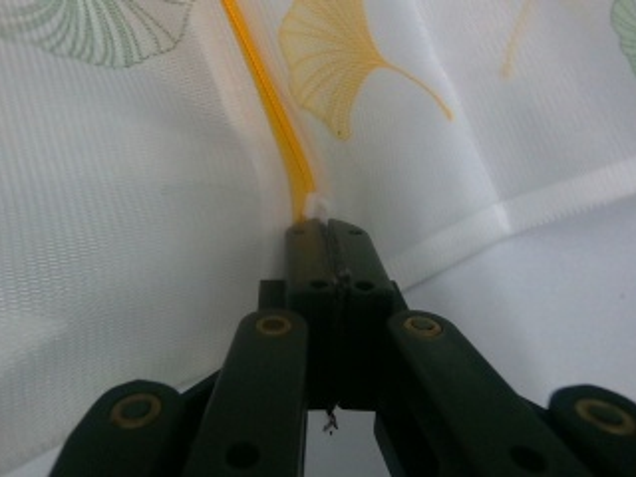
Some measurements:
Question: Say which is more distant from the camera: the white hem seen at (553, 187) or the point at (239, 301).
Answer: white hem seen at (553, 187)

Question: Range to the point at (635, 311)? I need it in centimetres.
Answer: 14.7

